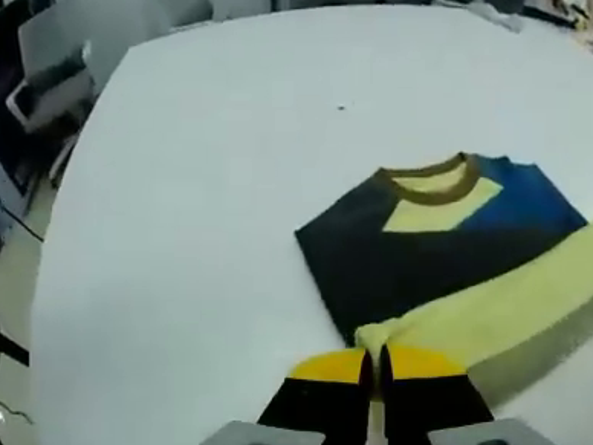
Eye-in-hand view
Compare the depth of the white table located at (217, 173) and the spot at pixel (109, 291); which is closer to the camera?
The spot at pixel (109, 291).
